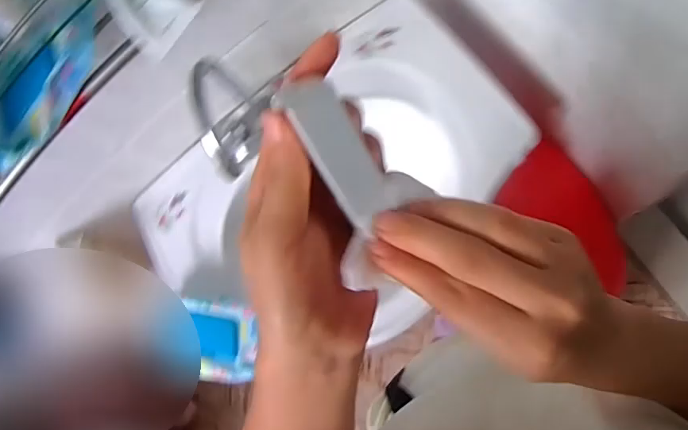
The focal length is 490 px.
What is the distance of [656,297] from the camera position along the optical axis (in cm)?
122.2

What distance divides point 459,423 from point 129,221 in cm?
77.6

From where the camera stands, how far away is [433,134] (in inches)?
27.14

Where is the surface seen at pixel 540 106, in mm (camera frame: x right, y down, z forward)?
(334, -183, 770)

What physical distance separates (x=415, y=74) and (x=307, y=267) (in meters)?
0.55

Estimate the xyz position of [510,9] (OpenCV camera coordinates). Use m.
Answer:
(0.239, -0.301, 0.641)

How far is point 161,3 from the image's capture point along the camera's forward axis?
390mm

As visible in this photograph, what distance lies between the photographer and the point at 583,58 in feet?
1.74

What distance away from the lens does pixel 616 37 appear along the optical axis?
430 mm

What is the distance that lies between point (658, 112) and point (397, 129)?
1.239 feet

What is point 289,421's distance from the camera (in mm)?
274

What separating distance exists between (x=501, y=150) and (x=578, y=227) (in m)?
0.25

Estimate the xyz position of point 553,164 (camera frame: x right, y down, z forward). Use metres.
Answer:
(0.349, -0.080, 0.762)

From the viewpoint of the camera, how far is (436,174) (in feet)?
2.29

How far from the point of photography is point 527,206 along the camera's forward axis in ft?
2.34

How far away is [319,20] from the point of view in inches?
27.69
